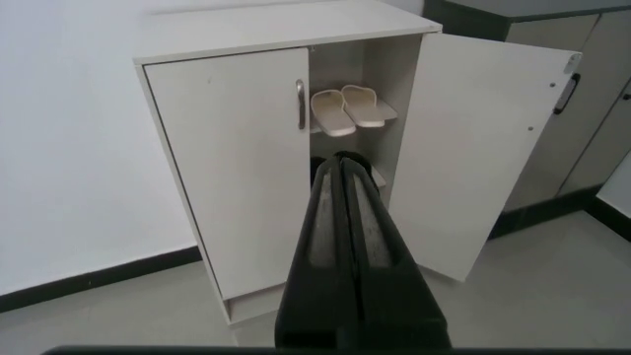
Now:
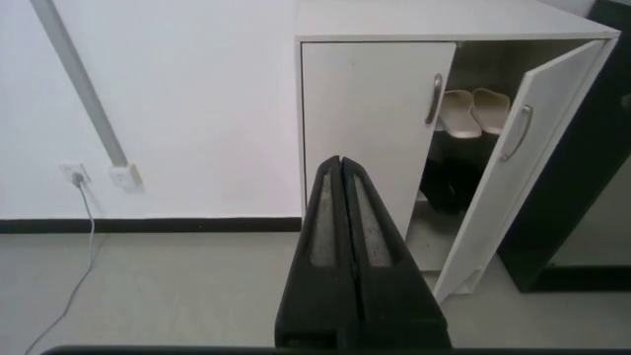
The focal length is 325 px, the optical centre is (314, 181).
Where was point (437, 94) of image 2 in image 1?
[302, 98]
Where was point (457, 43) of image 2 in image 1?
[310, 48]
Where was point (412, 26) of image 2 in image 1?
[263, 35]
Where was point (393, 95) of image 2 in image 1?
[259, 106]
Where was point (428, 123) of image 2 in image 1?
[301, 128]
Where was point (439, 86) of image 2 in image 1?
[302, 91]
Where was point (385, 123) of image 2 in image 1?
[258, 135]
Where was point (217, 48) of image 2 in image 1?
[59, 78]
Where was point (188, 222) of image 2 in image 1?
[75, 279]
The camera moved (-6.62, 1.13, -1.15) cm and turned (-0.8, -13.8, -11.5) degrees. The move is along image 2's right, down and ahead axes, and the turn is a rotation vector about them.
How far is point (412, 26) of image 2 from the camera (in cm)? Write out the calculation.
Match in image 1: (263, 35)
Lens distortion: small
With the camera's turn undone = (263, 35) rotated by (0.8, 13.8, 11.5) degrees = (372, 30)
Parallax in x = 372 - 412 = -40 px
Pixels from centre = 372 - 314 = 58 px
Depth = (focal length × move right - pixels from centre × move ahead) / parallax = (325 × (-6.62) - 58 × (-1.15)) / (-40) = (-2151.5 - (-66.7)) / (-40) = -2084.8 / (-40) = 52.1 cm
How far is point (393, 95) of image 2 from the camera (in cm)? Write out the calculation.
Match in image 1: (259, 106)
Lens distortion: small
With the camera's turn undone = (259, 106) rotated by (0.8, 13.8, 11.5) degrees = (354, 100)
Parallax in x = 354 - 393 = -39 px
Pixels from centre = 354 - 314 = 40 px
Depth = (focal length × move right - pixels from centre × move ahead) / parallax = (325 × (-6.62) - 40 × (-1.15)) / (-39) = (-2151.5 - (-46)) / (-39) = -2105.5 / (-39) = 54.0 cm
